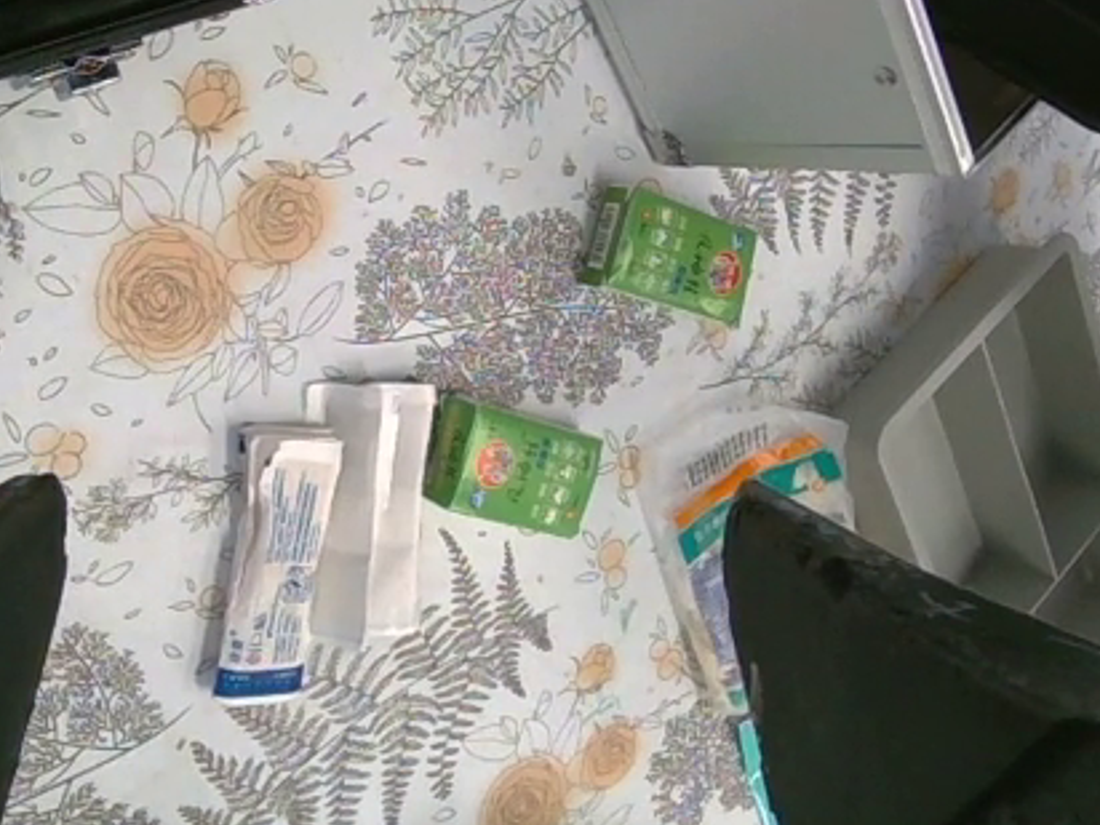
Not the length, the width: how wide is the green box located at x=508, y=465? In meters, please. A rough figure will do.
The breadth of the green box located at x=508, y=465 is about 0.03 m.
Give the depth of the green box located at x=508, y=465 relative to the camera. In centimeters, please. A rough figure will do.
The depth of the green box located at x=508, y=465 is 37 cm.
